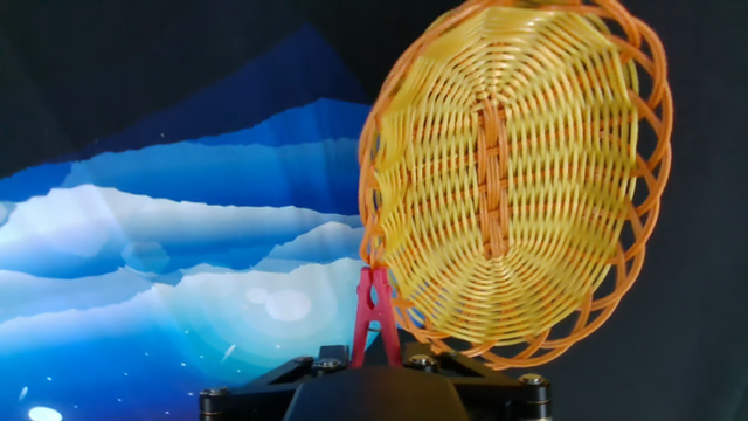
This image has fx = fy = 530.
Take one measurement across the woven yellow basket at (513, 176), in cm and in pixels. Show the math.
Physical size ≈ 14.5 cm
Opposite edges: (359, 179), (663, 189)
Apparent size = sqrt((663 - 359)^2 + (189 - 179)^2) = 304 px
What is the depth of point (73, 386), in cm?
37.7
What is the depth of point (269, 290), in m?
0.336
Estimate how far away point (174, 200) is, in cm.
29.0
